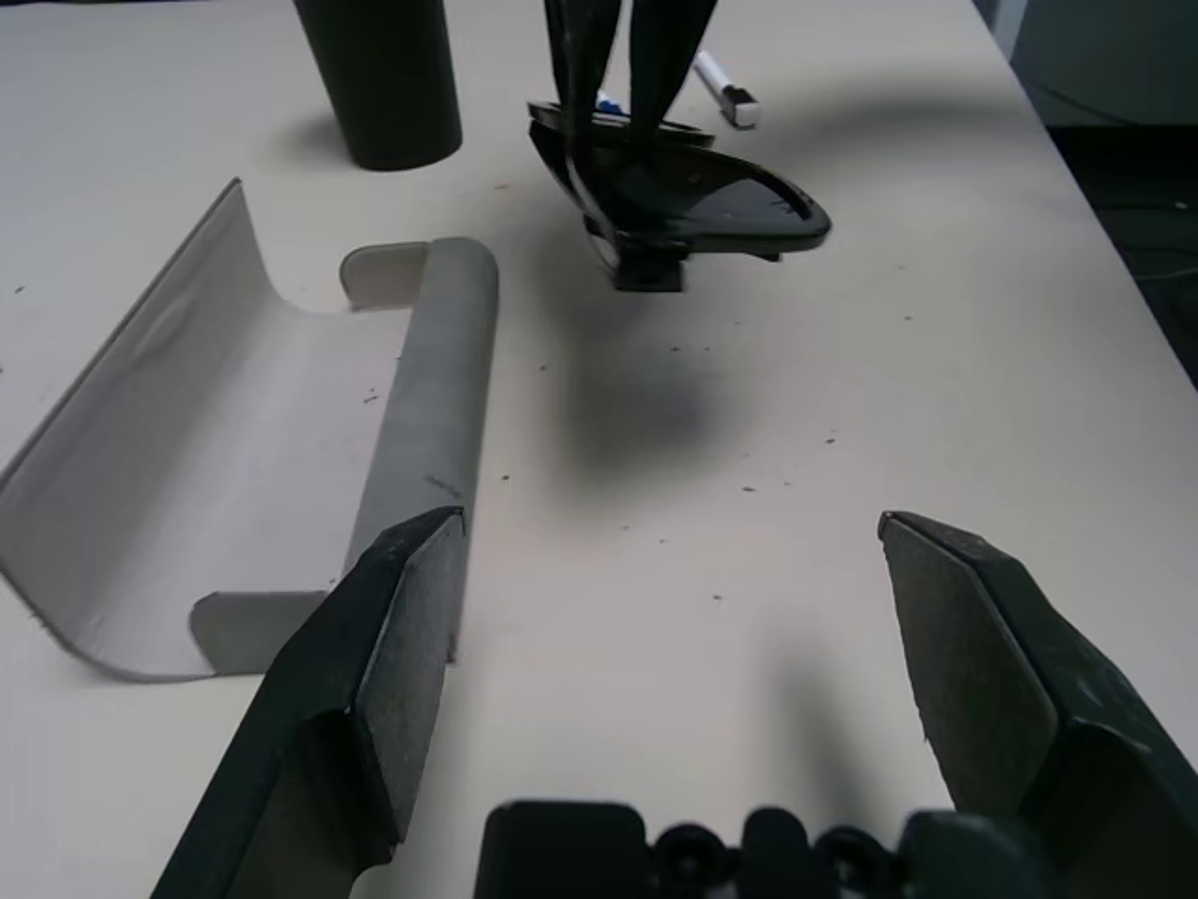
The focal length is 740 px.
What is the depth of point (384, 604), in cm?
8.8
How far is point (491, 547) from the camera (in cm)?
19.1
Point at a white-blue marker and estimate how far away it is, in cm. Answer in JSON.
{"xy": [721, 83], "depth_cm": 40.4}
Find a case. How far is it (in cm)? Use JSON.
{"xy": [223, 469], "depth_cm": 21.7}
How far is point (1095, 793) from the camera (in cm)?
7.2
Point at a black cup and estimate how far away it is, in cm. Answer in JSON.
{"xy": [382, 75], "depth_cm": 34.5}
